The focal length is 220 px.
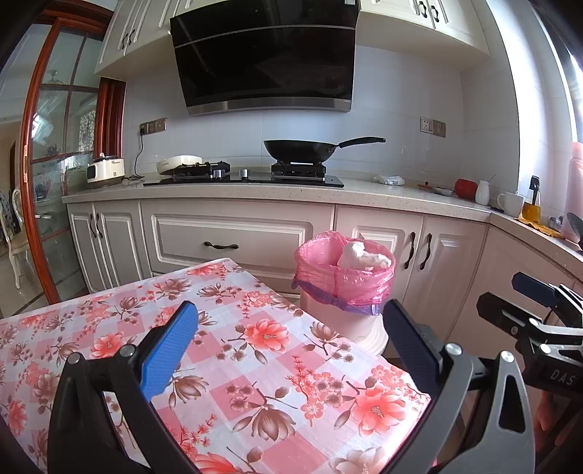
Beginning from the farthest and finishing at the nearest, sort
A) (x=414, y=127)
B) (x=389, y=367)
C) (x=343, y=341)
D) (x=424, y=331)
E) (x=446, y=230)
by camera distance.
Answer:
(x=414, y=127), (x=446, y=230), (x=343, y=341), (x=389, y=367), (x=424, y=331)

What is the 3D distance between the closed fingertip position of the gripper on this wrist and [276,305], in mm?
328

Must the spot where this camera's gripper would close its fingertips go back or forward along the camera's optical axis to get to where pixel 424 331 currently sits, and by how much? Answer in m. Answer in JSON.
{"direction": "back", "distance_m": 0.053}

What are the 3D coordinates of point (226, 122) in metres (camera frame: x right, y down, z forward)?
(-0.370, -0.678, 1.139)

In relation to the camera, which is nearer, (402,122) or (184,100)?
(402,122)

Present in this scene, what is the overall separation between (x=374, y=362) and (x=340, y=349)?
6.2 cm

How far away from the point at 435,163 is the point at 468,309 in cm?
82.6

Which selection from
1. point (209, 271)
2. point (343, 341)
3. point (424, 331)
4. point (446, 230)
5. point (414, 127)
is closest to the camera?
point (424, 331)

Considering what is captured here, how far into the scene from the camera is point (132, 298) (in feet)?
1.326

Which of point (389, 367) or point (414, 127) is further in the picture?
point (414, 127)

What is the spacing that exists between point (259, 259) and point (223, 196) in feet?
0.793

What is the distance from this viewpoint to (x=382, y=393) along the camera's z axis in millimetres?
241

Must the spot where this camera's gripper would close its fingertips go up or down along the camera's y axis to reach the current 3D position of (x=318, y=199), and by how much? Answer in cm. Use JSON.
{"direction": "up", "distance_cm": 15.0}

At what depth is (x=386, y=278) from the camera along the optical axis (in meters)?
0.432

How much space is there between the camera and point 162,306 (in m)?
0.399

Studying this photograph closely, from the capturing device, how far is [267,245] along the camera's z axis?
73.1 centimetres

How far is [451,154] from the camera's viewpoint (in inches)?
39.95

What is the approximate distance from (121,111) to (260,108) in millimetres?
1168

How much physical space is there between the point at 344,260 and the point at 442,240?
0.394 metres

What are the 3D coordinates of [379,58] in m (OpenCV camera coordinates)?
(0.509, -1.032, 0.887)

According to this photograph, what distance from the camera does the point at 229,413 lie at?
0.210 metres

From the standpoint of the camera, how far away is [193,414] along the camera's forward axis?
19.9 centimetres

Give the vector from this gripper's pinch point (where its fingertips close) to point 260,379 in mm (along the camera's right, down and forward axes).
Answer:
(-41, 160, 139)

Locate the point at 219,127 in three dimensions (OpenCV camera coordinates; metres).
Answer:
(-0.412, -0.655, 1.153)

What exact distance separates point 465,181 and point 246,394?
1190 millimetres

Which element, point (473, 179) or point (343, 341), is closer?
point (343, 341)

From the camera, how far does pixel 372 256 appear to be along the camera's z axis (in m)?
0.492
